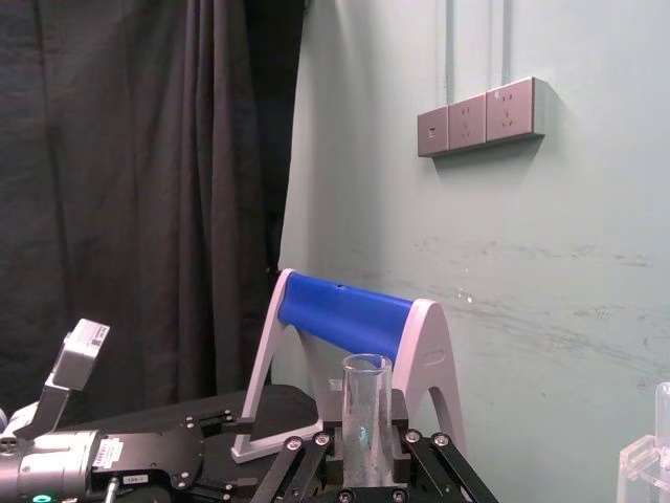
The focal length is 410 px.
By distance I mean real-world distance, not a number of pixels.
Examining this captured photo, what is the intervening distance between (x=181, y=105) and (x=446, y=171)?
2.316ft

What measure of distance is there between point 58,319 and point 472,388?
106.0 cm

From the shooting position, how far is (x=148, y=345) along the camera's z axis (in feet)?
3.739

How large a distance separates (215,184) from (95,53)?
52.4 centimetres

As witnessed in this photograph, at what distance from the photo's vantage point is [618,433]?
0.591 meters

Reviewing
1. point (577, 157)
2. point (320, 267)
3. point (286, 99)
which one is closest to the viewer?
point (577, 157)

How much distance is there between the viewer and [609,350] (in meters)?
0.596

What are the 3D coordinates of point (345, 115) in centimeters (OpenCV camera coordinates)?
(1.9, -40.0, 115.6)

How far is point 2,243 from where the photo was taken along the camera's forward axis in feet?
3.411

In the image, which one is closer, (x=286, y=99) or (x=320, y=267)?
(x=286, y=99)

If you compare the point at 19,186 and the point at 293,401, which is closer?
the point at 293,401

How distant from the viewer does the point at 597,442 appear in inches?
24.23

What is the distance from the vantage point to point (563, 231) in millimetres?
647

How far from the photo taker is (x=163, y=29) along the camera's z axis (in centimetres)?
111.5

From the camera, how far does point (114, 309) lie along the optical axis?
1.137 metres

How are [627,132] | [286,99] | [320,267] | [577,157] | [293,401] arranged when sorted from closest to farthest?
1. [627,132]
2. [577,157]
3. [293,401]
4. [286,99]
5. [320,267]

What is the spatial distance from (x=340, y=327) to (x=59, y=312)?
976mm

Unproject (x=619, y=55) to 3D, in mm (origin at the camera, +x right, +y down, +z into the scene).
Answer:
(394, -285, 574)

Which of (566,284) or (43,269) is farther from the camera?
(43,269)

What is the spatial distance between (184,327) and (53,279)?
0.385m

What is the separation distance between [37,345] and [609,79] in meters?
1.380

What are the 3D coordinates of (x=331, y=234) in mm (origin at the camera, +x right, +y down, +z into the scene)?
(-23, -72, 1250)

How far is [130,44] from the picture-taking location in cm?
109.3
